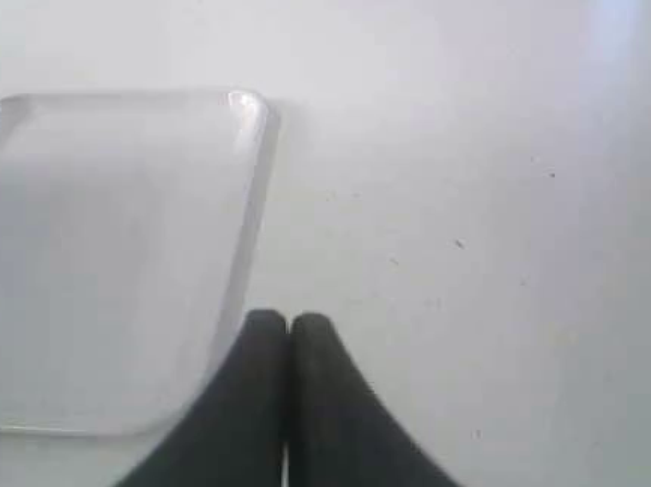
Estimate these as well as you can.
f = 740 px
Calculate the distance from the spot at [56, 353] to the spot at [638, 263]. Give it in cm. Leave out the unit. 25.7
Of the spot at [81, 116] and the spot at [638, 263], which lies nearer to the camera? spot at [638, 263]
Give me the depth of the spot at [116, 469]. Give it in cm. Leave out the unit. 28.3
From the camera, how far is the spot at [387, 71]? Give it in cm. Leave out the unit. 48.7
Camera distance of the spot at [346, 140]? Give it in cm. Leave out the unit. 43.1
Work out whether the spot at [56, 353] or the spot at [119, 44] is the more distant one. spot at [119, 44]
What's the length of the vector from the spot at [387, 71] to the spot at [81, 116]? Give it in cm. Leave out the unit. 20.7
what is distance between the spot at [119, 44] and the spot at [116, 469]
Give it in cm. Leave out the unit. 38.1
